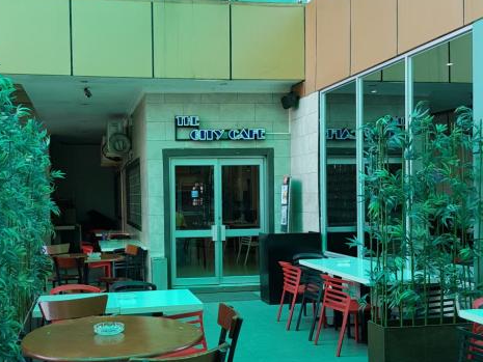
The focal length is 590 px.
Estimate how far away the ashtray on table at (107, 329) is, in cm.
303.9
